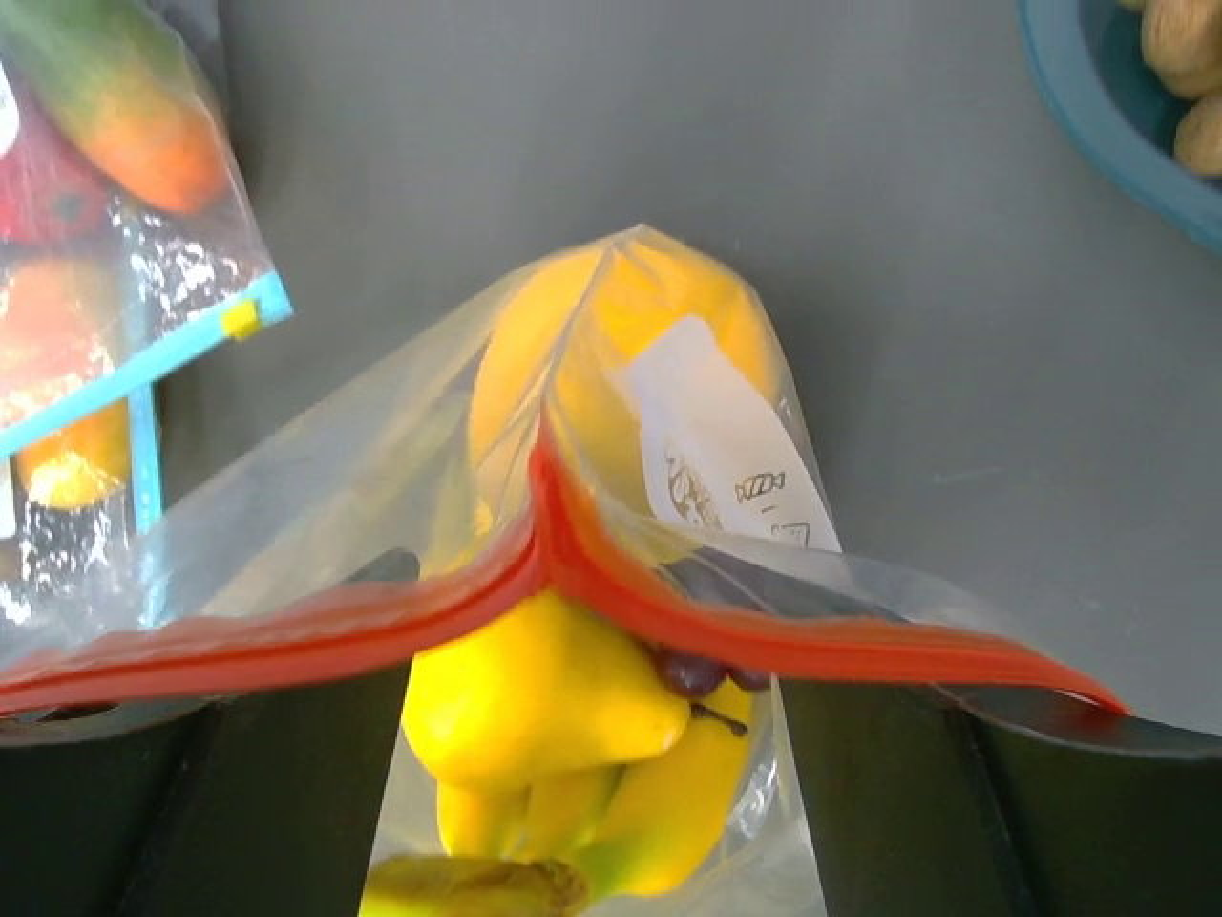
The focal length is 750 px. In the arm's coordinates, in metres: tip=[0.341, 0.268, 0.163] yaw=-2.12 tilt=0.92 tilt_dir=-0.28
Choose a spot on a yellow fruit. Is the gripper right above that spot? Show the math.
Yellow fruit: pixel (545, 703)
Going straight down, the gripper lands at: (719, 518)
Gap right in the picture: about -0.031 m
Gap up in the picture: about -0.046 m
Picture right, in the arm's axes = (cos(yaw), sin(yaw)) = (cos(-2.12), sin(-2.12)) = (-0.522, -0.853)
Picture up, in the arm's axes = (-sin(yaw), cos(yaw)) = (0.853, -0.522)
Move = gap right * picture right + gap up * picture up = -0.031 * (-0.522, -0.853) + (-0.046) * (0.853, -0.522) = (-0.023, 0.050) m
Goal = tip + move = (0.341, 0.268) + (-0.023, 0.050) = (0.318, 0.318) m
Distance to move = sqrt((-0.023)^2 + 0.050^2) = 0.055 m
Lined up (within 0.02 m)? 0.055 >= 0.02, so no
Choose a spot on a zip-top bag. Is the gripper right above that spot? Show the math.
Zip-top bag: pixel (363, 497)
Going straight down, the gripper lands at: (719, 518)
Gap right in the picture: about -0.160 m
Gap up in the picture: about 0.004 m
Picture right, in the arm's axes = (cos(yaw), sin(yaw)) = (cos(-2.12), sin(-2.12)) = (-0.522, -0.853)
Picture up, in the arm's axes = (-sin(yaw), cos(yaw)) = (0.853, -0.522)
Move = gap right * picture right + gap up * picture up = -0.160 * (-0.522, -0.853) + 0.004 * (0.853, -0.522) = (0.087, 0.134) m
Goal = tip + move = (0.341, 0.268) + (0.087, 0.134) = (0.428, 0.402) m
Distance to move = sqrt(0.087^2 + 0.134^2) = 0.160 m
Lined up (within 0.02 m)? 0.160 >= 0.02, so no
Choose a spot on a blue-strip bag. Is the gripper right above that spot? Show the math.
Blue-strip bag: pixel (115, 287)
Going straight down, the gripper lands at: (719, 518)
Gap right in the picture: about -0.222 m
Gap up in the picture: about 0.087 m
Picture right, in the arm's axes = (cos(yaw), sin(yaw)) = (cos(-2.12), sin(-2.12)) = (-0.522, -0.853)
Picture up, in the arm's axes = (-sin(yaw), cos(yaw)) = (0.853, -0.522)
Move = gap right * picture right + gap up * picture up = -0.222 * (-0.522, -0.853) + 0.087 * (0.853, -0.522) = (0.190, 0.144) m
Goal = tip + move = (0.341, 0.268) + (0.190, 0.144) = (0.531, 0.412) m
Distance to move = sqrt(0.190^2 + 0.144^2) = 0.238 m
Lined up (within 0.02 m)? 0.238 >= 0.02, so no
